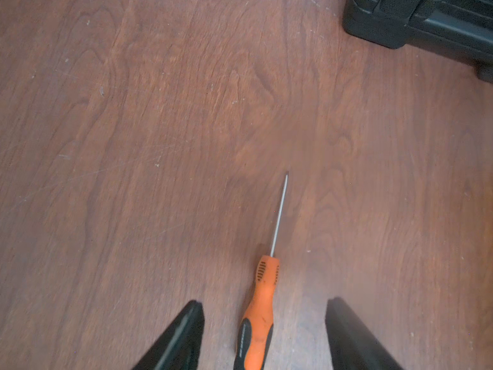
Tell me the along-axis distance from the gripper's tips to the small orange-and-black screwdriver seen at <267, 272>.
~0.059 meters.

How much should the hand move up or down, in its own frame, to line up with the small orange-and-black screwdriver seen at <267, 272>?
0.047 meters down.

